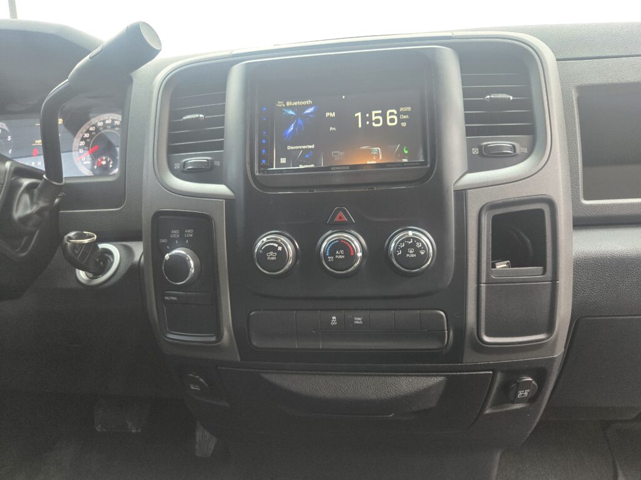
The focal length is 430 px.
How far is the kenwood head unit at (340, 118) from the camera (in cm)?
44.9
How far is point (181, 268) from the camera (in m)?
0.437
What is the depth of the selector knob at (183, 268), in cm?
44.7
